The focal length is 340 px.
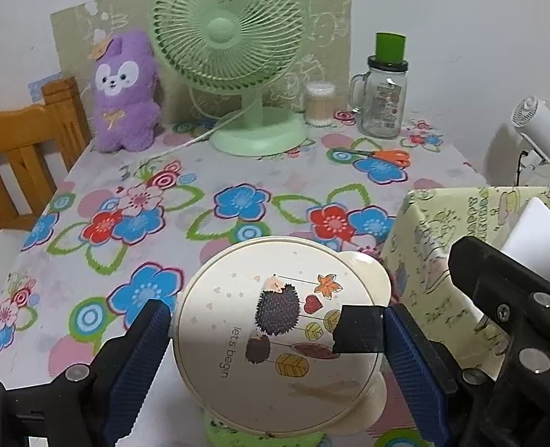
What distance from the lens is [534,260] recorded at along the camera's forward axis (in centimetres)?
9.9

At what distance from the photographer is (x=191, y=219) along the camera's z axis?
42.2 centimetres

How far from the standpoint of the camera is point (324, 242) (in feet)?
1.257

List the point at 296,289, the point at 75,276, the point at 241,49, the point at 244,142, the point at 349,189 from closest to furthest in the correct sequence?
the point at 296,289 → the point at 75,276 → the point at 241,49 → the point at 349,189 → the point at 244,142

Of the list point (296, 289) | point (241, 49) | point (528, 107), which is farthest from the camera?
point (528, 107)

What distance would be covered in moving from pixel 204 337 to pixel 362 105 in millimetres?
550

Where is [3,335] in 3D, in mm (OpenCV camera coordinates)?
(-303, 128, 274)

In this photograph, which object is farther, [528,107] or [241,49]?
[528,107]

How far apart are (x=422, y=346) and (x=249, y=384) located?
5.5 centimetres

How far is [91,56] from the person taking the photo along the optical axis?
0.536 metres

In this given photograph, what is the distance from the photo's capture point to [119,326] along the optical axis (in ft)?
0.984

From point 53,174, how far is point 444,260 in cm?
81.0

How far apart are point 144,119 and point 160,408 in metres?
0.477

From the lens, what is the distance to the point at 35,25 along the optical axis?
47.0 centimetres

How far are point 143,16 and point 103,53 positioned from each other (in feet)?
0.334

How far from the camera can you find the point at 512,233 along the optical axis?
0.334ft

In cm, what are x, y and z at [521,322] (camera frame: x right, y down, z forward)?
(5.9, 2.4, 6.4)

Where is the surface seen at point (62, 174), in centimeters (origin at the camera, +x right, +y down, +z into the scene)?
(-50.3, -11.4, 68.4)

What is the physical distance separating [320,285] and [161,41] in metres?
0.433

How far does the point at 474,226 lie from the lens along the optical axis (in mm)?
309

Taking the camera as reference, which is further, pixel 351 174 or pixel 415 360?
pixel 351 174

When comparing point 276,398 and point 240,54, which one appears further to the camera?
point 240,54

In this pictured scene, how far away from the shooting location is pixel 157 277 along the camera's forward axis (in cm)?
34.8
